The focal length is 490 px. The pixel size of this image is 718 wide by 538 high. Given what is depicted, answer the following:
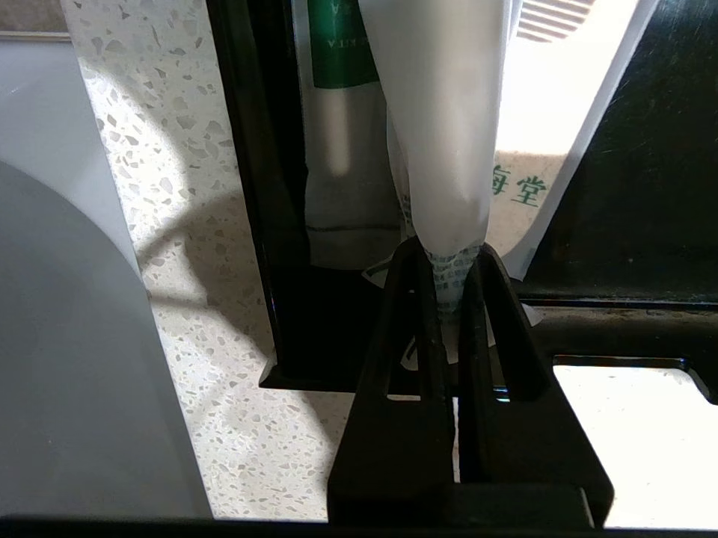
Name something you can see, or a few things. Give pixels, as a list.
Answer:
- long thin packet [440,134]

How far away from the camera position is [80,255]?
35.80 inches

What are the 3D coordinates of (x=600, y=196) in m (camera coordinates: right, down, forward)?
(0.074, -0.022, 0.142)

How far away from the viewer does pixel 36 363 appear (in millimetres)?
1037

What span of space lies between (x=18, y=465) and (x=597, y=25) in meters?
1.435

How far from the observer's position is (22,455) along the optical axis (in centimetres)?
116.6

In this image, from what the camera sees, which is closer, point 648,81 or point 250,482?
point 648,81

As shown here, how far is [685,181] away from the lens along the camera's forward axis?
13.6cm

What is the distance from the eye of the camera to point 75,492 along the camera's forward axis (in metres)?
1.244

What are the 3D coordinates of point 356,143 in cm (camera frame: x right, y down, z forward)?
(0.0, -3.6, 13.8)

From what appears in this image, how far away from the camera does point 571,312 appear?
0.521ft

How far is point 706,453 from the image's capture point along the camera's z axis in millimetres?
203

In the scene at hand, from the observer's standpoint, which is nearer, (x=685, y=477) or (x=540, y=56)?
(x=540, y=56)

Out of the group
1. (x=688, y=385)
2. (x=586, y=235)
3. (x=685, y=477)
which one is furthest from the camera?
(x=685, y=477)

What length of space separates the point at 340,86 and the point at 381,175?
29mm

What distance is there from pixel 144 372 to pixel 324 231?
100.9 cm

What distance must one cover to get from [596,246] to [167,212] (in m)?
0.149

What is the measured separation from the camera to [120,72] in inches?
6.30
